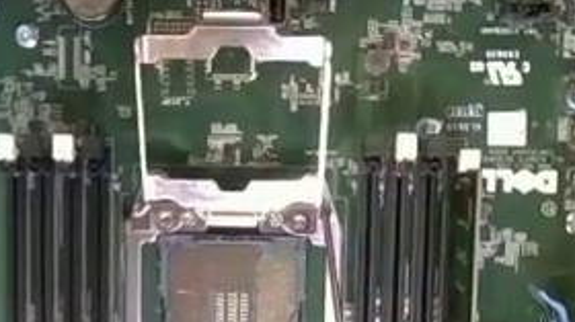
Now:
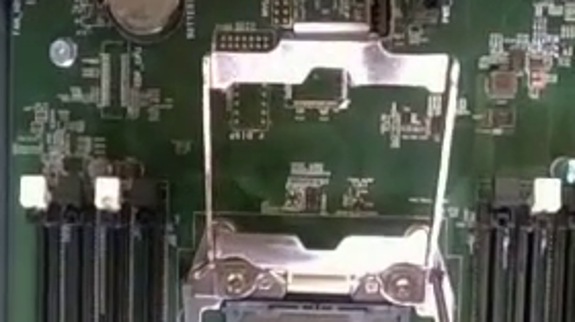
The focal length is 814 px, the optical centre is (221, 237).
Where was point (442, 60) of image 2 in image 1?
[320, 42]
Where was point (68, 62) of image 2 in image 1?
[31, 43]
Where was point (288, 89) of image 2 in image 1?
[209, 64]
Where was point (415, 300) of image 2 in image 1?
[309, 232]
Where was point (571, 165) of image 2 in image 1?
[431, 123]
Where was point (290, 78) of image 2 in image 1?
[209, 56]
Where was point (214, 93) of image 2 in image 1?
[146, 68]
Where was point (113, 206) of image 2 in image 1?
[68, 158]
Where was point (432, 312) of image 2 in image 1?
[323, 242]
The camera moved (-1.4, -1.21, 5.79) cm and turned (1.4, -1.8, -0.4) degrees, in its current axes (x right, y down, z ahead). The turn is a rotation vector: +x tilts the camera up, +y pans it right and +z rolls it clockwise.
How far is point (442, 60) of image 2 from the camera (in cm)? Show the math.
Same point in image 1: (320, 42)
Lens distortion: small
With the camera's turn undone = (320, 42) rotated by (-1.4, 1.8, 0.4) degrees = (347, 63)
Parallax in x = 347 - 442 = -95 px
Pixels from centre = 347 - 221 = 126 px
Depth = (focal length * move right - pixels from centre * move ahead) / parallax = (814 * (-1.4) - 126 * 5.79) / (-95) = (-1139.6 - 729.54) / (-95) = -1869.14 / (-95) = 19.7 cm
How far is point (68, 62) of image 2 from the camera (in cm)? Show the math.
Same point in image 1: (31, 43)
Lens distortion: small
With the camera's turn undone = (31, 43) rotated by (-1.4, 1.8, 0.4) degrees = (60, 64)
Parallax in x = 60 - 68 = -8 px, too small to triangulate
Estimated depth ~ 23.2 cm
